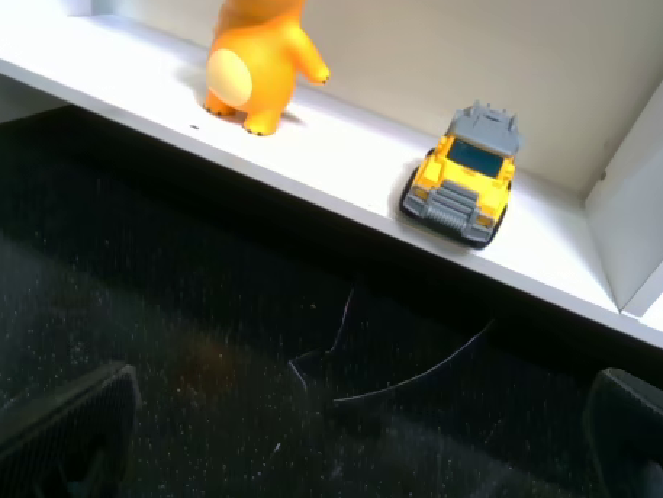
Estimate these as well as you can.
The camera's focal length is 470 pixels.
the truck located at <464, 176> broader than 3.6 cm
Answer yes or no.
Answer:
yes
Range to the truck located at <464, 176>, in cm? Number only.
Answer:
27.8
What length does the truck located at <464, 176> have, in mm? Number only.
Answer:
89
